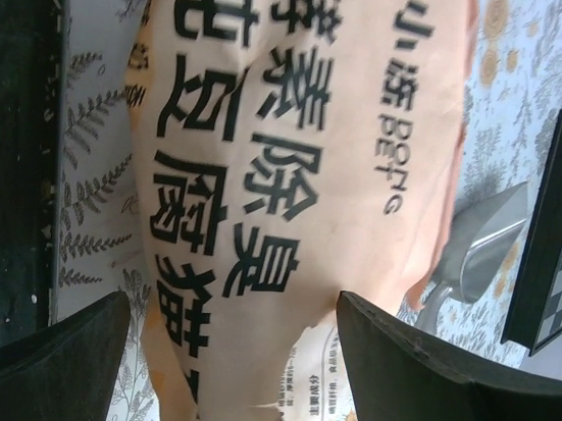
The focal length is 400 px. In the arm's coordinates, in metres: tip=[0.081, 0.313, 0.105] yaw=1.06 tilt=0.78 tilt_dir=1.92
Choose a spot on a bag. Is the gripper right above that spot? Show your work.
Bag: pixel (298, 135)
Going straight down, the gripper lands at: (232, 300)
Gap right in the image ~ 0.012 m
Gap up in the image ~ 0.060 m
Image right, in the arm's axes = (cos(yaw), sin(yaw)) = (cos(1.06), sin(1.06)) = (0.489, 0.872)
Image up, in the arm's axes = (-sin(yaw), cos(yaw)) = (-0.872, 0.489)
Move = gap right * image right + gap up * image up = 0.012 * (0.489, 0.872) + 0.060 * (-0.872, 0.489) = (-0.046, 0.040) m
Target = tip + move = (0.081, 0.313) + (-0.046, 0.040) = (0.035, 0.353) m
Length of the move = sqrt((-0.046)**2 + 0.040**2) = 0.061 m
Lined up (within 0.02 m)? 0.061 >= 0.02, so no
